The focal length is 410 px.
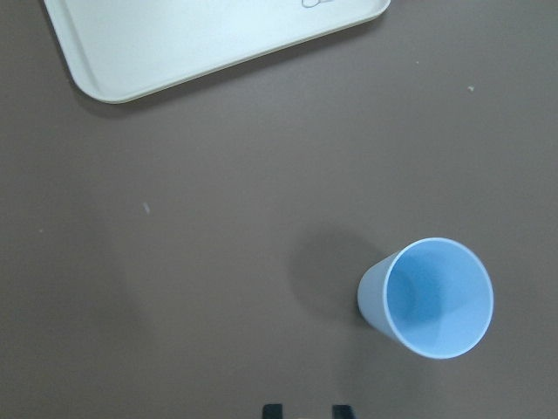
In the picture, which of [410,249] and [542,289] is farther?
[542,289]

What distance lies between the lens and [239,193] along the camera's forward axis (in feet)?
1.134

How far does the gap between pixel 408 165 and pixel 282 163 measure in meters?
0.117

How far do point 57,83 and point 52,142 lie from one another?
53 mm

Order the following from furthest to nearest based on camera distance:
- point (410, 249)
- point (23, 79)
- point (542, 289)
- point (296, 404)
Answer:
1. point (542, 289)
2. point (23, 79)
3. point (296, 404)
4. point (410, 249)

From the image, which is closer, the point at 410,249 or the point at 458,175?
the point at 410,249

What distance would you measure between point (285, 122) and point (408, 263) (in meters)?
0.161

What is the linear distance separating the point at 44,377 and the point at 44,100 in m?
0.220

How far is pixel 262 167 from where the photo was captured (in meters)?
0.353

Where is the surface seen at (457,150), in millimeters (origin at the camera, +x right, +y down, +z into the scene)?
(168, -58, 383)

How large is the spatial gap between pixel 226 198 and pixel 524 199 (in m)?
0.279

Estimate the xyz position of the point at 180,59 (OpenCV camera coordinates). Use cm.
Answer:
(-8.7, -13.4, 35.9)

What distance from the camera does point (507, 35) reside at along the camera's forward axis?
418 mm

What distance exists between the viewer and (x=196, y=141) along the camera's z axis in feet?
1.146

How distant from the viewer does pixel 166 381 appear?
30.9cm

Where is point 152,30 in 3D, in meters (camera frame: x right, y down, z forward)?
(-0.113, -0.161, 0.361)

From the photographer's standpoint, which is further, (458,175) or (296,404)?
(458,175)

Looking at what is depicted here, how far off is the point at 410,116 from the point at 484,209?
11.0 cm

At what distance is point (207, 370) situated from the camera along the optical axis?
0.314 meters

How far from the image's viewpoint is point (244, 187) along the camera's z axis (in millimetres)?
347

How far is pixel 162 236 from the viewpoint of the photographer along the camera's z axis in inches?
12.98

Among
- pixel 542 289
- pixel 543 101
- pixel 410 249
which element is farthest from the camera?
pixel 543 101

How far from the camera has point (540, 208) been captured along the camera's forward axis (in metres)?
0.383
